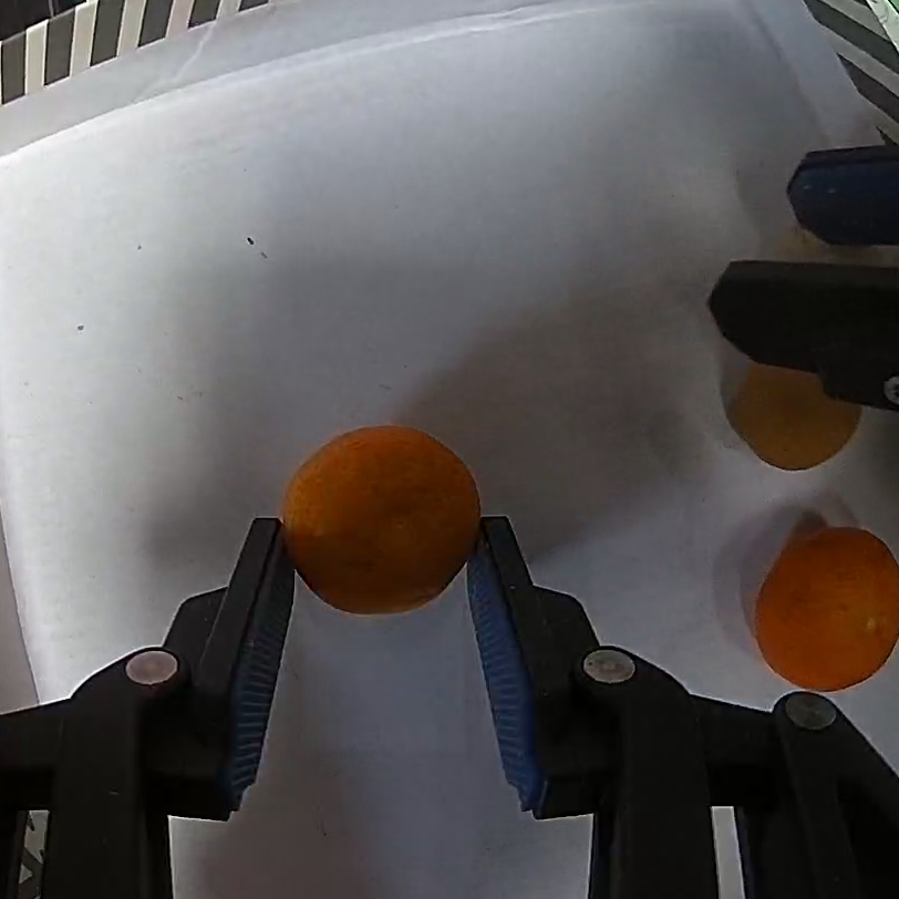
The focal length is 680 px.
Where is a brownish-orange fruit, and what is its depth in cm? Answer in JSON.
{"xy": [383, 512], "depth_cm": 10.4}
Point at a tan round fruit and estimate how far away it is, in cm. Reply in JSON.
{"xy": [783, 411], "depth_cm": 10.9}
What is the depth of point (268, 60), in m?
0.153
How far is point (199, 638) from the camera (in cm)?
8.6
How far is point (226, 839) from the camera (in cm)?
11.9
